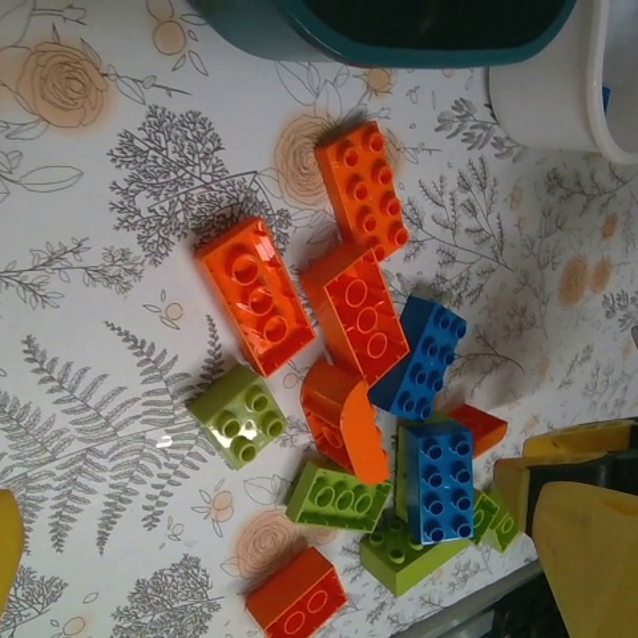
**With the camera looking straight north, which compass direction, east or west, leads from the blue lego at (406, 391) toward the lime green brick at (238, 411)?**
west

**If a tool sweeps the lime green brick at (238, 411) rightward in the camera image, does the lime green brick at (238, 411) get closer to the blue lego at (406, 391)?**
yes

